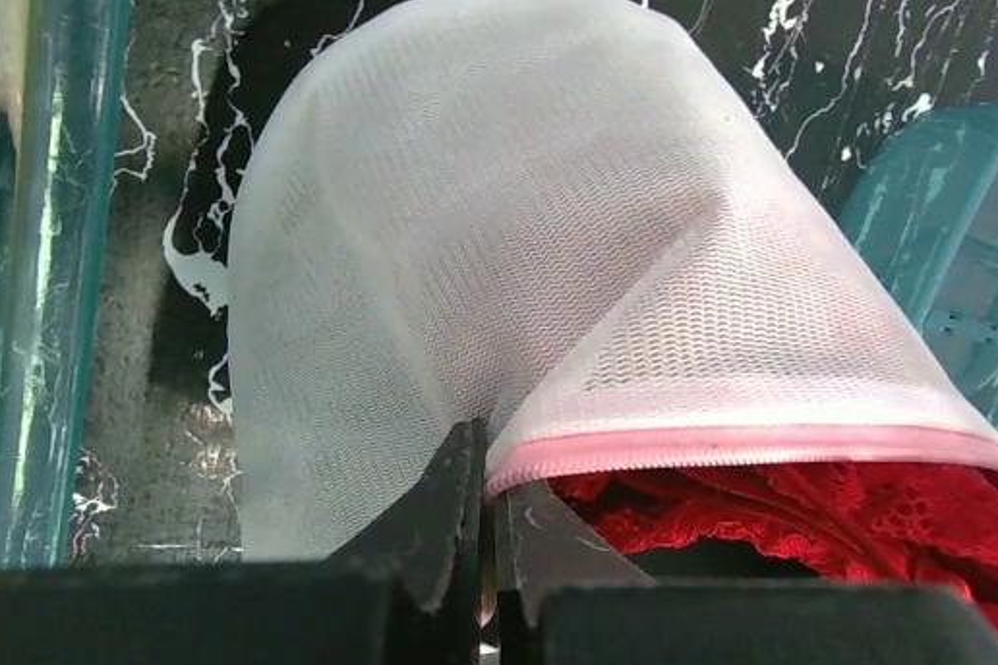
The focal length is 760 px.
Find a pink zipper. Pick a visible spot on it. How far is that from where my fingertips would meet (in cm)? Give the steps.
Where the fingertips would meet: at (494, 443), depth ≈ 14.9 cm
Pink zipper: at (641, 449), depth ≈ 10.6 cm
Forward = object depth - fingertip depth = 10.6 - 14.9 = -4.3 cm
Right of the fingertips ≈ 2.1 cm
Down from the fingertips ≈ -0.5 cm
Straight-line distance = √(forward² + right² + down²) = √((-4.3)² + 2.1² + (-0.5)²) = 4.8 cm
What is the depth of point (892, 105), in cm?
35.8
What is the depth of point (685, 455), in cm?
10.6
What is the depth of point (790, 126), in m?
0.33
